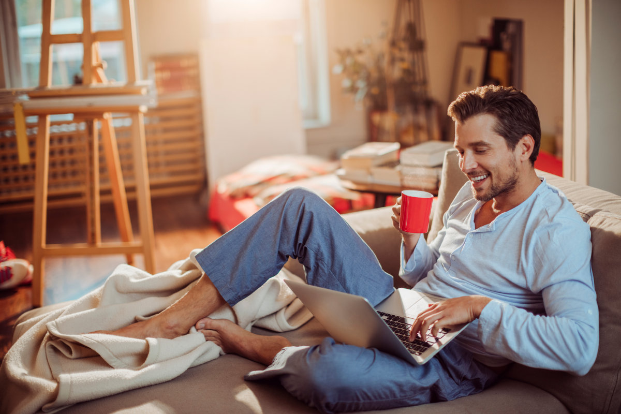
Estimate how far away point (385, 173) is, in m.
2.40
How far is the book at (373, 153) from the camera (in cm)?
251.0
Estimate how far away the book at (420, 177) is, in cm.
226.0
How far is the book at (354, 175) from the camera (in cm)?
250.2
